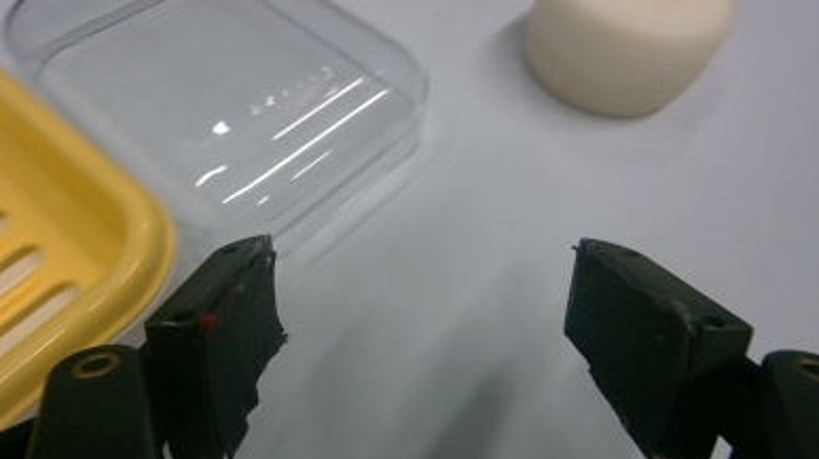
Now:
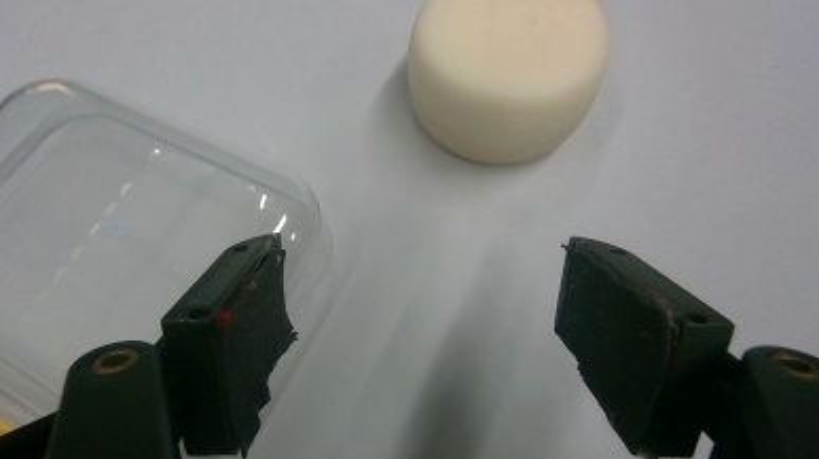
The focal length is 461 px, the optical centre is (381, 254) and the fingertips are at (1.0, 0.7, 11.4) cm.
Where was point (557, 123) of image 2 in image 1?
[670, 71]
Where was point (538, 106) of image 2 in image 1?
[660, 43]
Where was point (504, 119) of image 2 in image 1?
[625, 50]
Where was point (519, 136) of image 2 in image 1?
[632, 74]
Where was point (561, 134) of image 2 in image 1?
[670, 89]
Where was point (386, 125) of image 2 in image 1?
[497, 60]
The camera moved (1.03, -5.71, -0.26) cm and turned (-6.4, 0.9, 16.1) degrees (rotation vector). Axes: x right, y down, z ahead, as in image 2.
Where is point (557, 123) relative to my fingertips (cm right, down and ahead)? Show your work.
Match in image 1: (670, 71)
Lens distortion: small
With the camera's turn undone = (670, 71) rotated by (6.4, -0.9, -16.1) degrees = (605, -67)
Disparity in y = -67 - 123 = -190 px
Pixels from centre = -67 - 254 = -321 px
Depth = (focal length * move down - pixels from centre * move ahead) / disparity = (461 * (-5.71) - (-321) * (-0.26)) / (-190) = (-2632.31 - 83.46) / (-190) = -2715.77 / (-190) = 14.3 cm
Right of the camera = (x - centre x) * depth / focal length = (557 - 381) * 14.3 / 461 = 5.5 cm
Down from the camera = (y - centre y) * depth / focal length = (123 - 254) * 14.3 / 461 = -4.1 cm
From the fingertips = (right, down, depth) - fingertips = (5.5, -4.1, 14.3) - (1.0, 0.7, 11.4) = (4.5, -4.8, 2.9) cm
Between the fingers? no
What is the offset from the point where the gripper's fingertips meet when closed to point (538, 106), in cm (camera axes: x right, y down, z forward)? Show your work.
Match in image 1: (660, 43)
Lens distortion: small
With the camera's turn undone = (660, 43) rotated by (6.4, -0.9, -16.1) degrees = (588, -95)
Disparity in y = -95 - 106 = -201 px
Pixels from centre = -95 - 254 = -349 px
Depth = (focal length * move down - pixels from centre * move ahead) / disparity = (461 * (-5.71) - (-349) * (-0.26)) / (-201) = (-2632.31 - 90.74) / (-201) = -2723.05 / (-201) = 13.5 cm
Right of the camera = (x - centre x) * depth / focal length = (538 - 381) * 13.5 / 461 = 4.6 cm
Down from the camera = (y - centre y) * depth / focal length = (106 - 254) * 13.5 / 461 = -4.3 cm
From the fingertips = (right, down, depth) - fingertips = (4.6, -4.3, 13.5) - (1.0, 0.7, 11.4) = (3.6, -5.0, 2.1) cm
Between the fingers? no
